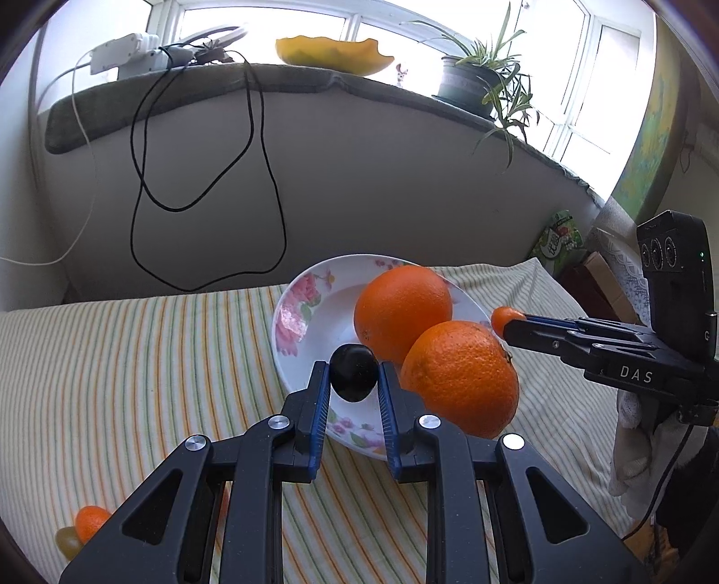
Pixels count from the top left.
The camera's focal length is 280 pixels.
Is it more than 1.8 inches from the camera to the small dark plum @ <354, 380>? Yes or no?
yes
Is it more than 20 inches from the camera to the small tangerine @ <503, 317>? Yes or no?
no
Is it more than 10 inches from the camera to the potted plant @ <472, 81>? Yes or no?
yes
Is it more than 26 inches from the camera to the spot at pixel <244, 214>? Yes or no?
no
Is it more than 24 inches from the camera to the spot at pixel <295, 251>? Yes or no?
no
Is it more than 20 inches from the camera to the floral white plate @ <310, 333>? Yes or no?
no
